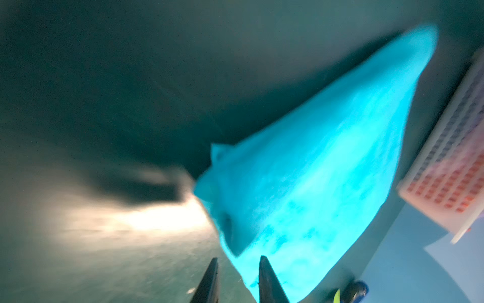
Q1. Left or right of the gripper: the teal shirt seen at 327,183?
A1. right

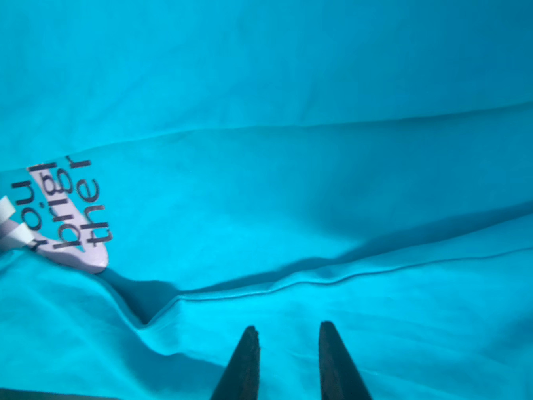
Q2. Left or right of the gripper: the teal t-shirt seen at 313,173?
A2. right

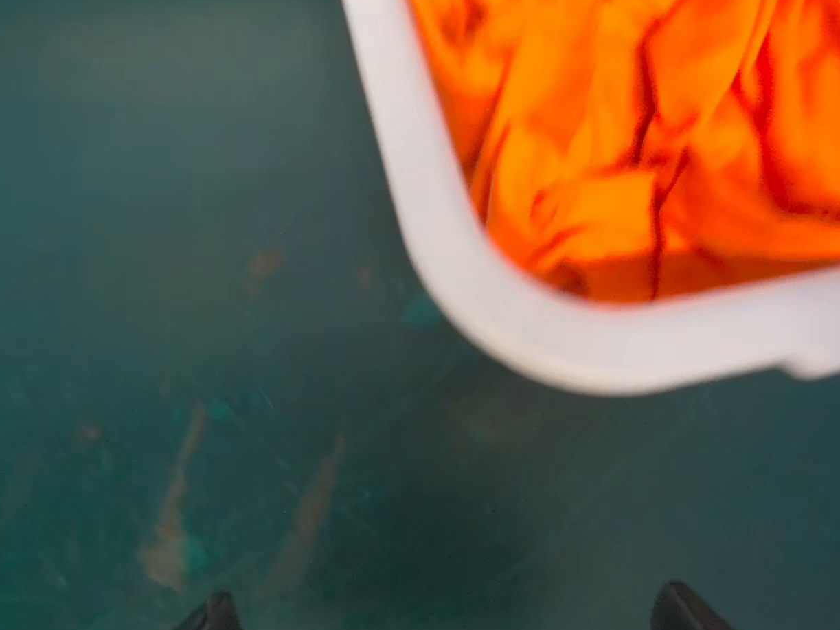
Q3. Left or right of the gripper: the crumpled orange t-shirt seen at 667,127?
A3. right

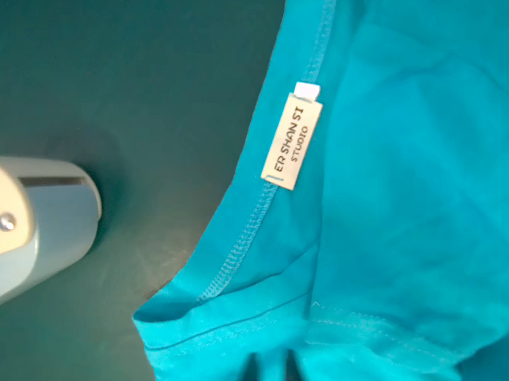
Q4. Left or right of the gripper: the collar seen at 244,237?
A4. left

